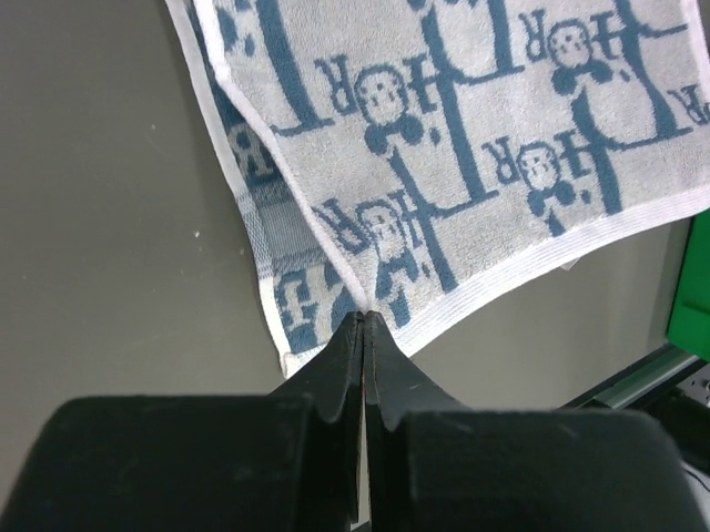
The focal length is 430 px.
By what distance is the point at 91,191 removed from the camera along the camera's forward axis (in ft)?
0.53

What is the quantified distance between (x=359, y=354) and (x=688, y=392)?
1.715ft

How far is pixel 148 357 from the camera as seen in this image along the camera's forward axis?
0.19 meters

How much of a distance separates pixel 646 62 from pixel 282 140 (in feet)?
0.67

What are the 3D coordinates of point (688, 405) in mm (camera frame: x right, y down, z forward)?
(334, 141, 437)

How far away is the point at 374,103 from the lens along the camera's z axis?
0.19 meters

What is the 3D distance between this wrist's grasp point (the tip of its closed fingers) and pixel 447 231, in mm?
72

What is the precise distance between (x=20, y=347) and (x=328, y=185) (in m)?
0.14

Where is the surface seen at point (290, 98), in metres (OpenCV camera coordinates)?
(-0.029, -0.069, 0.176)

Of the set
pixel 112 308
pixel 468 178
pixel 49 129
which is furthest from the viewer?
pixel 468 178

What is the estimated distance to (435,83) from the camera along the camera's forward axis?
0.656 ft

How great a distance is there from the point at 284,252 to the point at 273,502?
0.575 ft

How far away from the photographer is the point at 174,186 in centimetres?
17.5

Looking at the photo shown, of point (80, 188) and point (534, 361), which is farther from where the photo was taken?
point (534, 361)

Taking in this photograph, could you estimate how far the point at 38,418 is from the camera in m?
0.18

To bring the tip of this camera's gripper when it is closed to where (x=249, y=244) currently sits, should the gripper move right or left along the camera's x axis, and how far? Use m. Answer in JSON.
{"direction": "left", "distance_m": 0.052}

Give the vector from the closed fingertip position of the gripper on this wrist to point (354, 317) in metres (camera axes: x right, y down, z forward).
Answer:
(-0.003, -0.003, -0.009)

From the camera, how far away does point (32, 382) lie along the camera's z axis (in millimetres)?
172

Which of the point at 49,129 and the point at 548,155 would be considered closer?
the point at 49,129

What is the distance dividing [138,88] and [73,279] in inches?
3.07

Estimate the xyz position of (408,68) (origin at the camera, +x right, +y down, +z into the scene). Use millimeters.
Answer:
(22, -89, 194)

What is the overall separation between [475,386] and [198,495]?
0.30 meters

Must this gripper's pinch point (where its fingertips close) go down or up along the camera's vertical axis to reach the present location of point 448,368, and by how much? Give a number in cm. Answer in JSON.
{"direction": "down", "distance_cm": 4.9}

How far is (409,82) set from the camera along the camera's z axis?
0.20m

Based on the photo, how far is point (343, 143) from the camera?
0.18 metres

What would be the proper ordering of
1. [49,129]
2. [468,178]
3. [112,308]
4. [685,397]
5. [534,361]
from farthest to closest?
[685,397], [534,361], [468,178], [112,308], [49,129]

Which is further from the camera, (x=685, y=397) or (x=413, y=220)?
(x=685, y=397)
